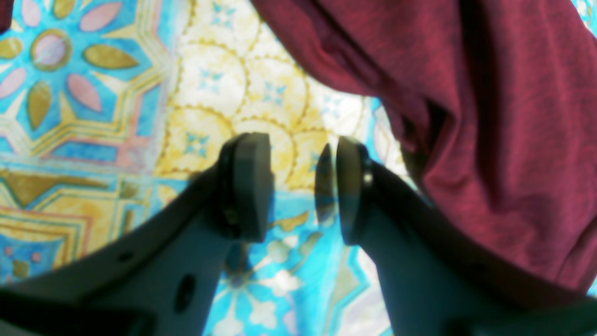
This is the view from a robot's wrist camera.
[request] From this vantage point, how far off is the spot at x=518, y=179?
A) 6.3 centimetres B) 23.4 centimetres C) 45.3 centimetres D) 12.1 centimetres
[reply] D)
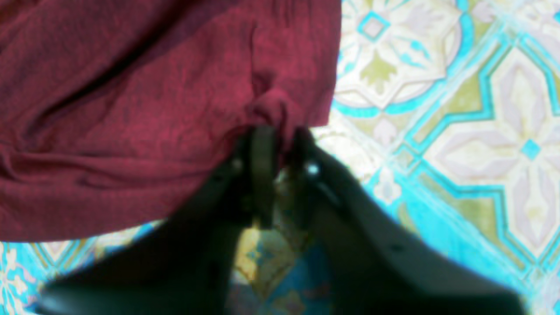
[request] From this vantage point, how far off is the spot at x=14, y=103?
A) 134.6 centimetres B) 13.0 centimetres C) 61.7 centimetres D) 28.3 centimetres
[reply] B)
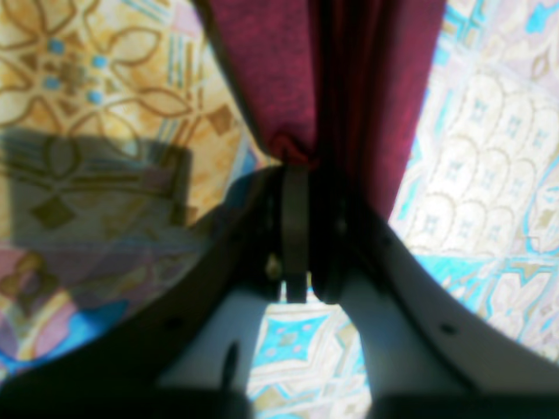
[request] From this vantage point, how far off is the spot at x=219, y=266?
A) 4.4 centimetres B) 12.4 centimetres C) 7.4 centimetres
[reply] C)
